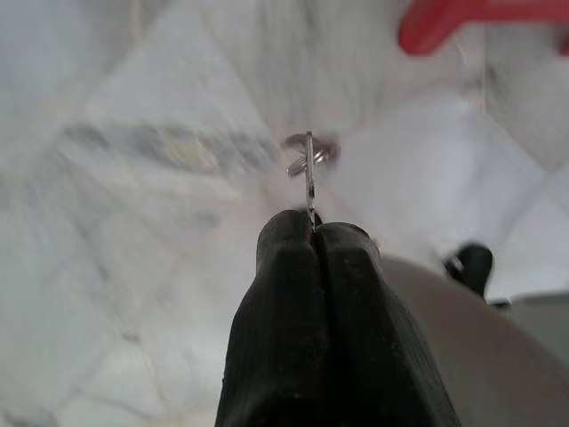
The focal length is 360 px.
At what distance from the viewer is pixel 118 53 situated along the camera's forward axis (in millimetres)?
645

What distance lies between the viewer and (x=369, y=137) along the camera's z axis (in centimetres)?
64.1

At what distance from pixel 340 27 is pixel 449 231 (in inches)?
16.09

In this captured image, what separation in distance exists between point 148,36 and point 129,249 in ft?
1.243

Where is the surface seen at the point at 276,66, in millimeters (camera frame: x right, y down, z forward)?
(-19, -255, 642)

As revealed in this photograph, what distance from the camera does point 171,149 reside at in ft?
2.116

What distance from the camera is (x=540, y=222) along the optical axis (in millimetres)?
644

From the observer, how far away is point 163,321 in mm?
654

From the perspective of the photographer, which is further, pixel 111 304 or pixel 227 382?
pixel 111 304

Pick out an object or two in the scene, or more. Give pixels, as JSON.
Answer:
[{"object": "thin metal key ring", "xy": [308, 164]}]

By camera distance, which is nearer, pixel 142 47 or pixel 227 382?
pixel 227 382

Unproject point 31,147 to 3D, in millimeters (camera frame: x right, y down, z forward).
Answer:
(-460, -115, 652)

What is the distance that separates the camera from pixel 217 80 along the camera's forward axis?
2.110ft

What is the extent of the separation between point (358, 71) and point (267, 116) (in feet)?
0.586

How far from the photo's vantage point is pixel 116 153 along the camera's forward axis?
2.124 ft

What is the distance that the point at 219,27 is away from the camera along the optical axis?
64.3 cm

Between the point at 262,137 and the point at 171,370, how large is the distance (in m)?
0.450
